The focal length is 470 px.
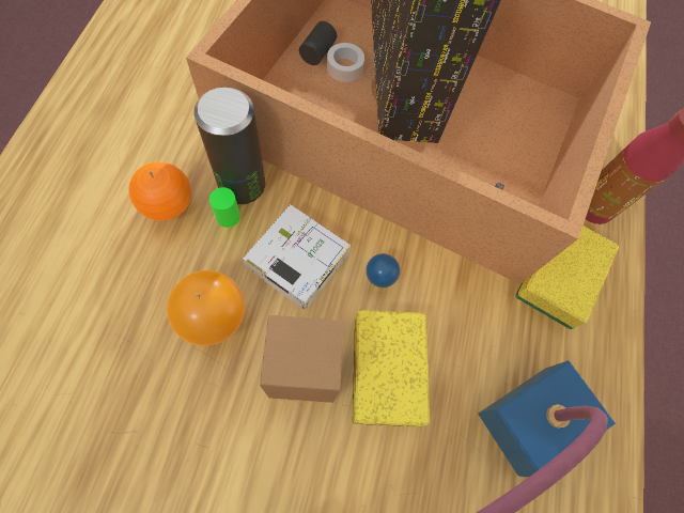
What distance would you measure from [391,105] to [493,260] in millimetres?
195

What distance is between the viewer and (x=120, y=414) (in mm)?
438

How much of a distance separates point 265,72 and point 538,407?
1.608 feet

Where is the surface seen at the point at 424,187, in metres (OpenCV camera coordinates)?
(0.079, -0.066, 0.448)

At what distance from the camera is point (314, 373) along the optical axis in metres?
0.368

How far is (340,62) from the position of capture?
2.025 ft

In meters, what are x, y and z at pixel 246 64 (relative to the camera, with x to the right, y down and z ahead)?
(-0.110, -0.221, 0.541)

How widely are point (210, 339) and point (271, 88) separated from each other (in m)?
0.242

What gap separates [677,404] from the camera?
44.46 inches

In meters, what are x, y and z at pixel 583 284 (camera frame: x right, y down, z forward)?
(0.250, 0.029, 0.487)

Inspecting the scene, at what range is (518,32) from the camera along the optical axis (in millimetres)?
584

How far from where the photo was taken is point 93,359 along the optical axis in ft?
1.494

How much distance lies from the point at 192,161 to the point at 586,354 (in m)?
0.483

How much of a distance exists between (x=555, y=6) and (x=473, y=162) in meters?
0.195

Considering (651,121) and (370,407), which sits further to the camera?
(651,121)

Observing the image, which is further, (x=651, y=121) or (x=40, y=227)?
(x=651, y=121)

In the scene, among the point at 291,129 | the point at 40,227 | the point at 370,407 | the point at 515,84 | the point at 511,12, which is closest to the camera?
the point at 370,407

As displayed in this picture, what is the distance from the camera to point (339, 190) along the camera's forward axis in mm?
531

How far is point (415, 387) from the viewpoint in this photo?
43.6 centimetres

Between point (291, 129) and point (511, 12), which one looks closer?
point (291, 129)

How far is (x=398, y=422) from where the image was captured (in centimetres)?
42.4

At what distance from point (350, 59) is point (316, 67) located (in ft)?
0.152

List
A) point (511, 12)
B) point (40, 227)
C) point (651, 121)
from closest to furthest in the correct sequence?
point (40, 227)
point (511, 12)
point (651, 121)
